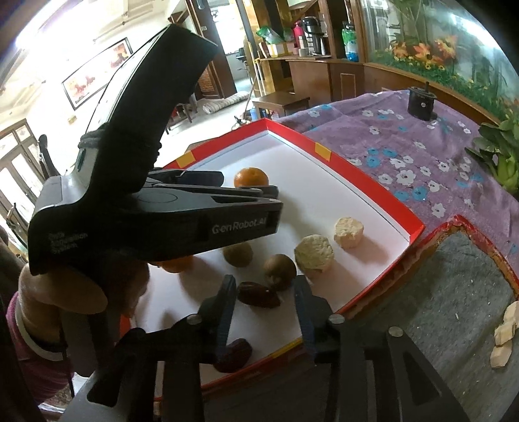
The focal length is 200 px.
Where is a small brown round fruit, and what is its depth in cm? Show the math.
Pixel: (280, 268)
Edge pixels: (274, 254), (286, 288)
Size in the image = √((286 − 274)² + (288 − 254)²) = 36 px
True size ≈ 2.5 cm
Distance from the camera = focal length × true size / size in the image = 200 × 2.5 / 36 = 13.9 cm
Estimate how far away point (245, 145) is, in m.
0.276
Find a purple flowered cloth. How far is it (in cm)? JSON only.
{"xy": [420, 160], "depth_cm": 19.8}
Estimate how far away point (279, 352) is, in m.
0.096
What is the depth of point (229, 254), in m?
0.150
